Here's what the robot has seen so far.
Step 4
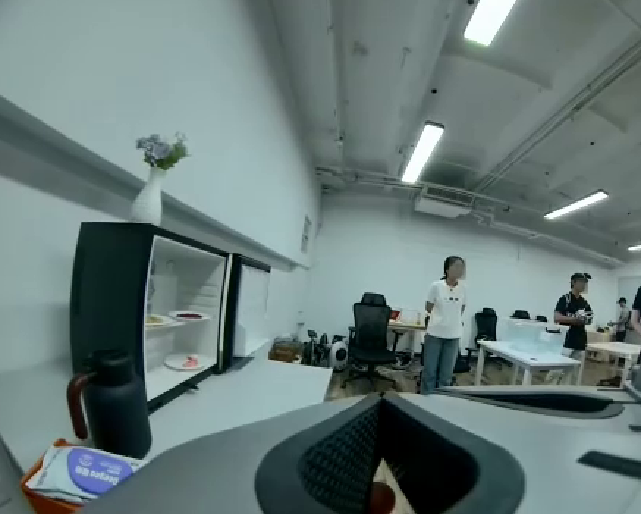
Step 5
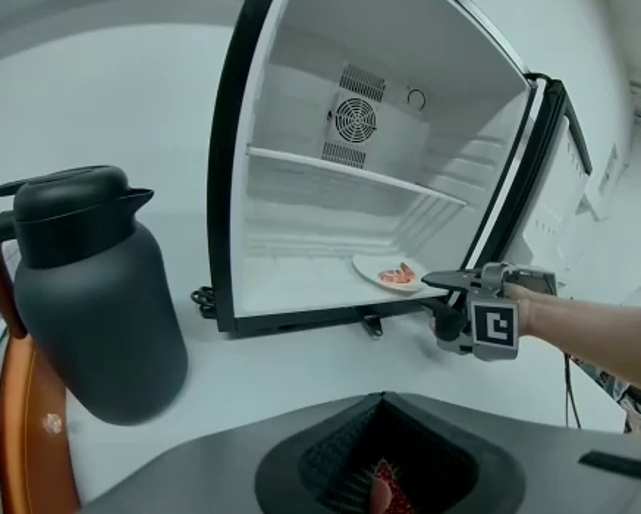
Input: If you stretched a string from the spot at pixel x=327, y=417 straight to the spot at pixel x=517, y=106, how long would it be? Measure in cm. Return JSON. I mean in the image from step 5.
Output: {"result_cm": 48}
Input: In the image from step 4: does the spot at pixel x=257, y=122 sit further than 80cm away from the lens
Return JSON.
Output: {"result": true}
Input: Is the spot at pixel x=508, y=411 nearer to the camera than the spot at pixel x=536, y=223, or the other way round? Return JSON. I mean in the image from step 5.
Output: {"result": "spot at pixel x=508, y=411"}
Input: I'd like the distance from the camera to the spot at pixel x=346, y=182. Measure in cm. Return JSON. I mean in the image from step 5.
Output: {"result_cm": 45}
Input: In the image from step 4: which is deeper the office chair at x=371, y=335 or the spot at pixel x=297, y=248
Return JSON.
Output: {"result": "spot at pixel x=297, y=248"}
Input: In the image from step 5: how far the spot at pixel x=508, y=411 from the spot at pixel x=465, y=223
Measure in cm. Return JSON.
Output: {"result_cm": 33}
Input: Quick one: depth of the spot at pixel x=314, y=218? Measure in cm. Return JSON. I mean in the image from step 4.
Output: {"result_cm": 412}
